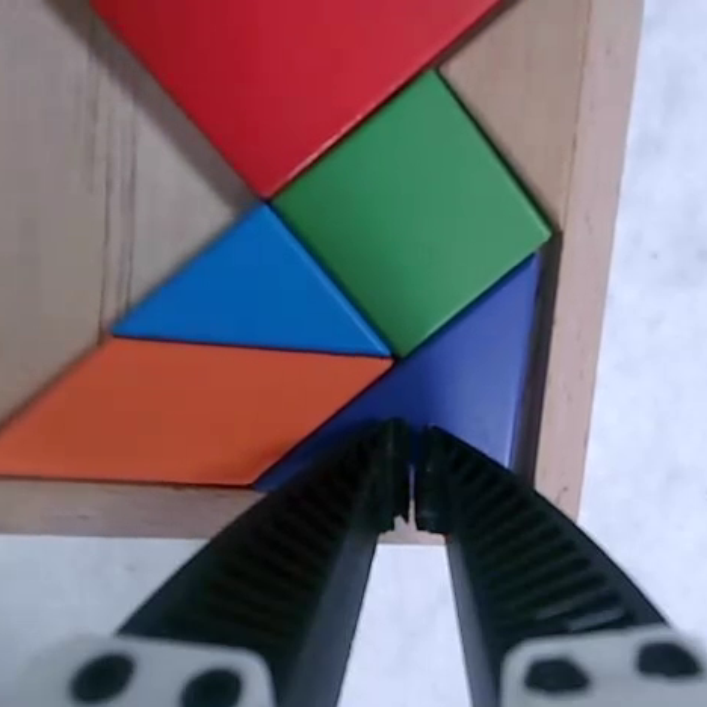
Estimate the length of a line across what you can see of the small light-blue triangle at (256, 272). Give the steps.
Physical span ≈ 2.4 cm
Edges: (251, 347), (261, 205)
Span in pixels = √((261 − 251)² + (347 − 205)²) = 142 px
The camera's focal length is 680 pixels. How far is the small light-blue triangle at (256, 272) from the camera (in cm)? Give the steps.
Depth = focal length × physical span / span in pixels = 680 × 2.4 / 142 = 11.5 cm
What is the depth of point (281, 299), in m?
0.115
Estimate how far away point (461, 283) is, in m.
0.118
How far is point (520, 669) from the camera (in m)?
0.075
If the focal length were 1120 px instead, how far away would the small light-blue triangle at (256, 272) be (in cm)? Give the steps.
Depth = focal length × physical span / span in pixels = 1120 × 2.4 / 142 = 18.9 cm
